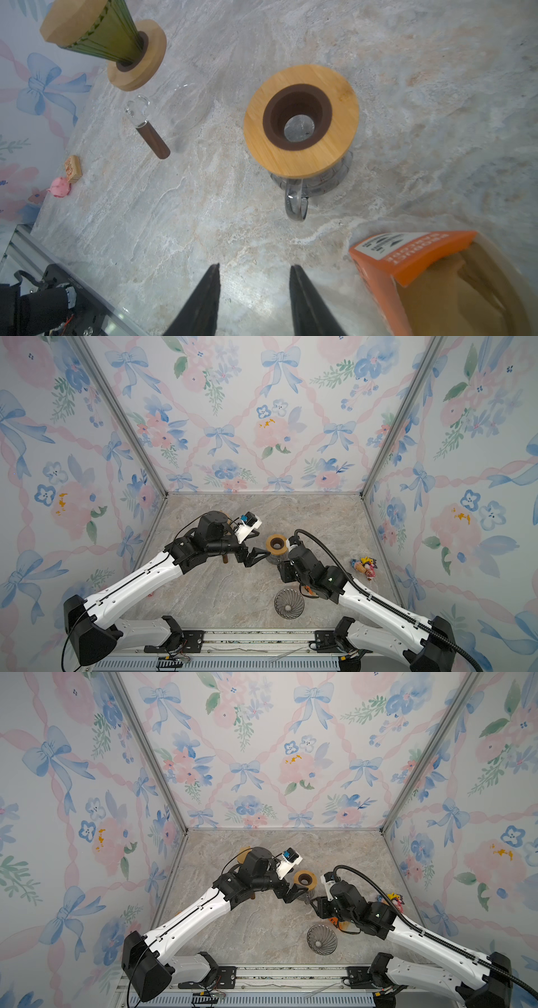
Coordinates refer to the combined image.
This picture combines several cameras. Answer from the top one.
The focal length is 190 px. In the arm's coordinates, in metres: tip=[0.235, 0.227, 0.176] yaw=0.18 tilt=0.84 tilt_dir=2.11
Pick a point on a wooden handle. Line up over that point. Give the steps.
Wooden handle: at (153, 139)
Going straight down, the gripper lands at: (299, 248)
Gap right in the image ≈ -0.199 m
Gap up in the image ≈ 0.146 m
Image right, in the arm's axes = (cos(yaw), sin(yaw)) = (cos(0.18), sin(0.18)) = (0.984, 0.179)
Image up, in the arm's axes = (-sin(yaw), cos(yaw)) = (-0.179, 0.984)
Move = gap right * image right + gap up * image up = -0.199 * (0.984, 0.179) + 0.146 * (-0.179, 0.984) = (-0.222, 0.108) m
Target = tip + move = (0.235, 0.227) + (-0.222, 0.108) = (0.013, 0.335) m
Distance to move = sqrt((-0.222)^2 + 0.108^2) = 0.247 m
Lined up already (within 0.02 m)? 0.247 >= 0.02, so no
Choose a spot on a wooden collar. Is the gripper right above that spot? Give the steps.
Wooden collar: at (302, 162)
Going straight down, the gripper lands at: (299, 248)
Gap right in the image ≈ 0.024 m
Gap up in the image ≈ 0.069 m
Image right, in the arm's axes = (cos(yaw), sin(yaw)) = (cos(0.18), sin(0.18)) = (0.984, 0.179)
Image up, in the arm's axes = (-sin(yaw), cos(yaw)) = (-0.179, 0.984)
Move = gap right * image right + gap up * image up = 0.024 * (0.984, 0.179) + 0.069 * (-0.179, 0.984) = (0.011, 0.072) m
Target = tip + move = (0.235, 0.227) + (0.011, 0.072) = (0.246, 0.299) m
Distance to move = sqrt(0.011^2 + 0.072^2) = 0.073 m
Lined up (within 0.02 m)? 0.073 >= 0.02, so no
